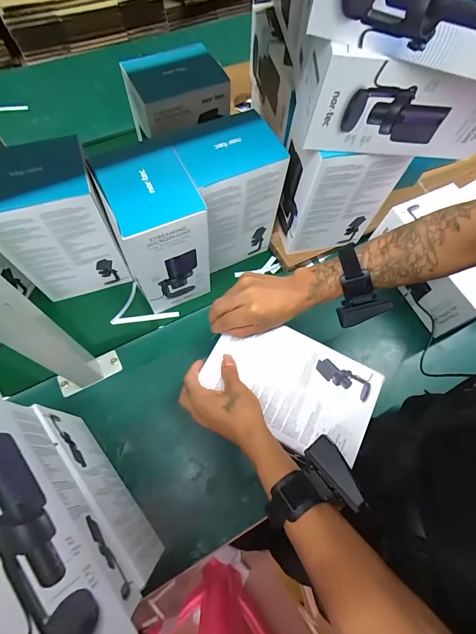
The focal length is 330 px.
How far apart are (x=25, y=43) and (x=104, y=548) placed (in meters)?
1.199

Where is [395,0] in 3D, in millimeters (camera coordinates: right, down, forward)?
(136, -273, 283)

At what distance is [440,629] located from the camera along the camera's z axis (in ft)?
0.799

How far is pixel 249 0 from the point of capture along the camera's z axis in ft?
4.122

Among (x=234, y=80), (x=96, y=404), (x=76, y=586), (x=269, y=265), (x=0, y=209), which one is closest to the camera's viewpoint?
(x=76, y=586)

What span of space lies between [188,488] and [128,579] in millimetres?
183

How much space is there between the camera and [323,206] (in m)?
0.524

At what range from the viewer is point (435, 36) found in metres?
0.299

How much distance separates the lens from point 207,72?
559 mm

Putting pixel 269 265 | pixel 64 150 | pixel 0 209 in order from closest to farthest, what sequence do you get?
pixel 0 209
pixel 64 150
pixel 269 265

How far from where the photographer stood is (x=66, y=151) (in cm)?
45.2

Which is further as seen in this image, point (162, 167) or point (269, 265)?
point (269, 265)

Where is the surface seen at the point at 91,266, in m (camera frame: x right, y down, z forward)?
(-0.246, -0.084, 0.552)

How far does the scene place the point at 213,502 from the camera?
49.5 centimetres

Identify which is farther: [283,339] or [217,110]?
[217,110]

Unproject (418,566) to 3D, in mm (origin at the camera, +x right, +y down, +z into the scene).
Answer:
(186, 256, 338)

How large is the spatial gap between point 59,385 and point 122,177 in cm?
33.7

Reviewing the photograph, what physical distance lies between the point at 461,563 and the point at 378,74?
45.9 cm

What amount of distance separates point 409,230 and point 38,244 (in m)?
0.491

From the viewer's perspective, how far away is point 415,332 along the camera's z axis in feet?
2.042

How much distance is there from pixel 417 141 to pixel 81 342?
0.670 meters

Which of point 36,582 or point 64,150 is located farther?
point 64,150

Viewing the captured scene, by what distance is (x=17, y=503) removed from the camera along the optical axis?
0.174 meters
